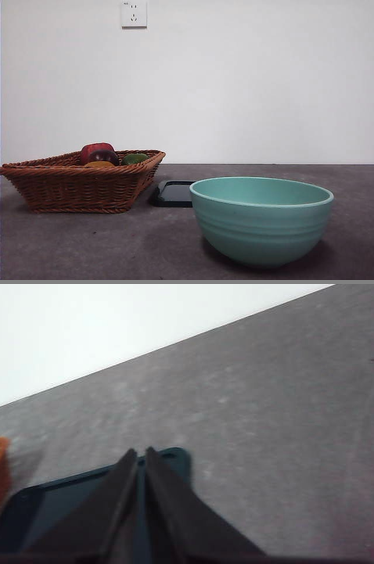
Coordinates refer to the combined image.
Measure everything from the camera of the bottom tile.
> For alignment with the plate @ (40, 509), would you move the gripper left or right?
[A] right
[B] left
[B] left
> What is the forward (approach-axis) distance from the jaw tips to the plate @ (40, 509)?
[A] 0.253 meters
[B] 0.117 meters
[A] 0.253 meters
